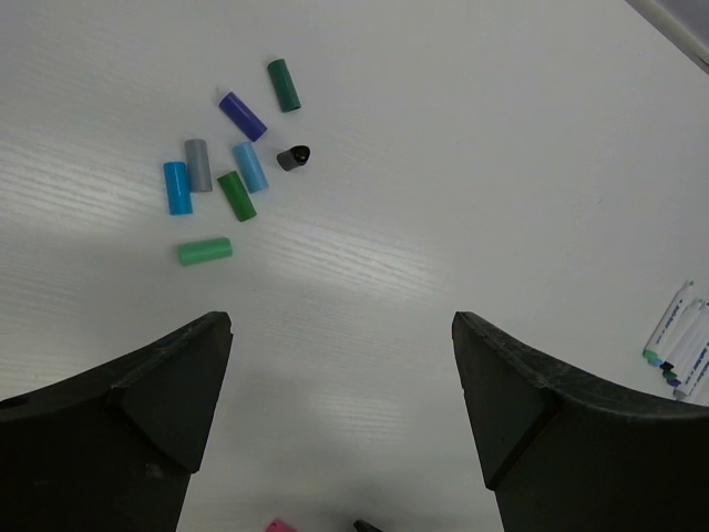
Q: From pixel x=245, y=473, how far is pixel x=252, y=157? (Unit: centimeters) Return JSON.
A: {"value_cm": 21}
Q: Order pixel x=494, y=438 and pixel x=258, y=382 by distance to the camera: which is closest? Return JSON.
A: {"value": "pixel x=494, y=438"}
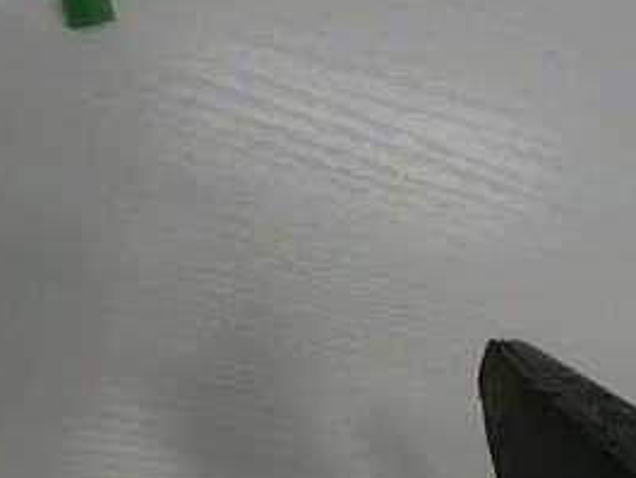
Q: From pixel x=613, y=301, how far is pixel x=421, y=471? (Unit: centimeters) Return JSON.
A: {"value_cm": 9}
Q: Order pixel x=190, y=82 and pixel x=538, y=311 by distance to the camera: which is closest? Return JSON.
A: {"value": "pixel x=190, y=82"}
